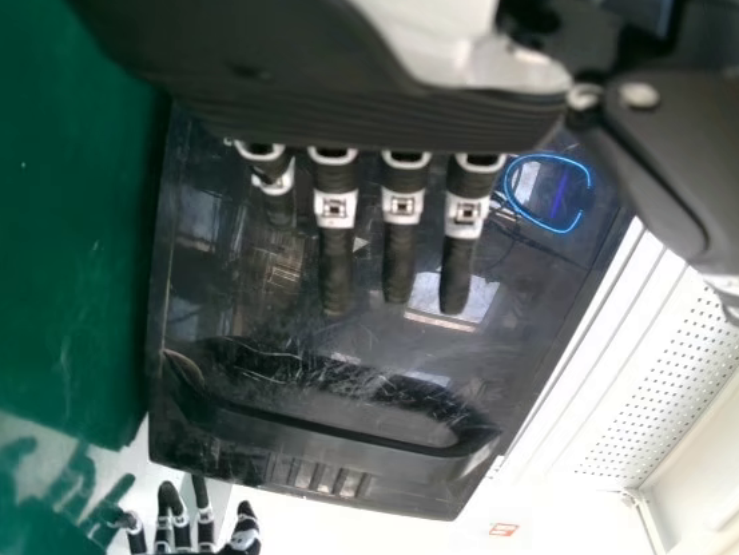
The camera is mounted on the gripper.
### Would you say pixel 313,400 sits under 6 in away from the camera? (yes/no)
No.

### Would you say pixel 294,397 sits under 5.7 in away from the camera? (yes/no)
No.

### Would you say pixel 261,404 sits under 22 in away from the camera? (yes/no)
Yes.

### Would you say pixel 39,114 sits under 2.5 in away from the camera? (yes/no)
No.

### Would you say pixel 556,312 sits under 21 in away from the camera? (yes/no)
Yes.

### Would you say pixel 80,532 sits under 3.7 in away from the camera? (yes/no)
No.

